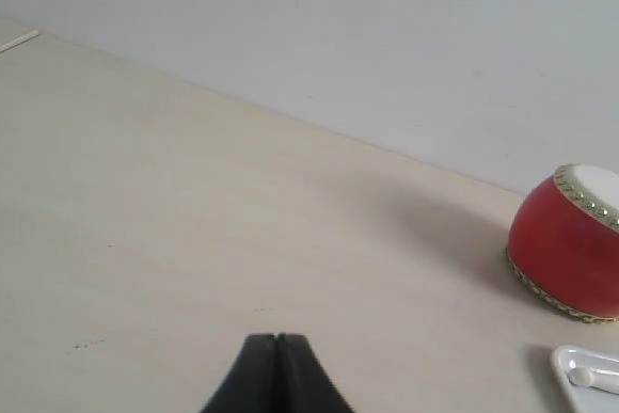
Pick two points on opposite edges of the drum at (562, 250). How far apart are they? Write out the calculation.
Actual size ≈ 13.5 cm
Opposite edges: (562, 165), (562, 311)
Apparent size = 311 − 165 = 146 px
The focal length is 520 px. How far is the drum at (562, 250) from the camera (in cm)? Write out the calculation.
Depth = focal length × actual size / apparent size = 520 × 13.5 / 146 = 48.1 cm
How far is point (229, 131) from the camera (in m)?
0.591
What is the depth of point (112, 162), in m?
0.476
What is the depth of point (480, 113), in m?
0.626
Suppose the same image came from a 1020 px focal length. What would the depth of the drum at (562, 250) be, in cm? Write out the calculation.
Depth = focal length × actual size / apparent size = 1020 × 13.5 / 146 = 94.3 cm
